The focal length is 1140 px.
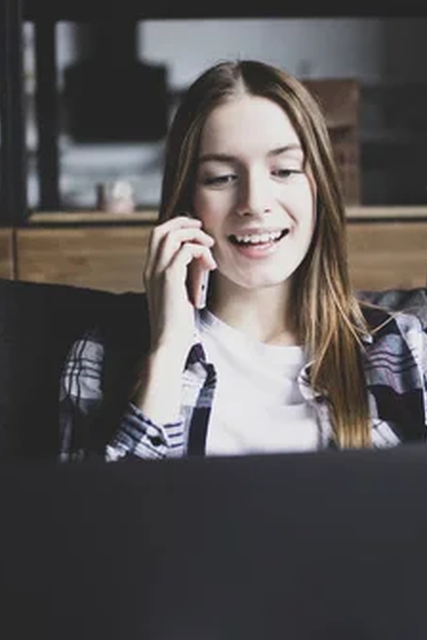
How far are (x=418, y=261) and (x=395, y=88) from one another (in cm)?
84

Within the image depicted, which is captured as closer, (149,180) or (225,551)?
(225,551)

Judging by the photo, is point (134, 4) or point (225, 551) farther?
point (134, 4)

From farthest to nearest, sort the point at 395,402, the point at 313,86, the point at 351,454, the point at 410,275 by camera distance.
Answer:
the point at 313,86, the point at 410,275, the point at 395,402, the point at 351,454

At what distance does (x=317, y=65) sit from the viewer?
3.06 m

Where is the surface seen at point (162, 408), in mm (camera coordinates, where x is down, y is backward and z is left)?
(97, -1255, 55)

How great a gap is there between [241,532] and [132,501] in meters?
0.07

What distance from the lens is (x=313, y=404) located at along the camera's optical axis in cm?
131

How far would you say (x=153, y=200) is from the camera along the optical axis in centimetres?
304

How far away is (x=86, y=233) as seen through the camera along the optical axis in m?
2.43

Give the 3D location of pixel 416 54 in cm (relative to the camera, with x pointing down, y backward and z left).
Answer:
(-73, -308, -55)

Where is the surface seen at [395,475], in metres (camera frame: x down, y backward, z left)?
(0.10, -0.70, -0.11)

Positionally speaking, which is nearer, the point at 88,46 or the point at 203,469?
the point at 203,469

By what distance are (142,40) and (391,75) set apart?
0.68 m

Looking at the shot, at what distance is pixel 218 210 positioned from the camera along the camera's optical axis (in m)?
1.35

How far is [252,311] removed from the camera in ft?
4.63

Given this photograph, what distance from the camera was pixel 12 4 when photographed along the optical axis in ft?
8.02

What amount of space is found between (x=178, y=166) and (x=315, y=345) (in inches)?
10.9

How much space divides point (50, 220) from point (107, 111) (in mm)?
715

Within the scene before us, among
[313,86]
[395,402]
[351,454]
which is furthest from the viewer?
[313,86]

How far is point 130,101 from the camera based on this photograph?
310 cm

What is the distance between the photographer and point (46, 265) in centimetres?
244

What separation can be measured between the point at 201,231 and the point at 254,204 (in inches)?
2.7
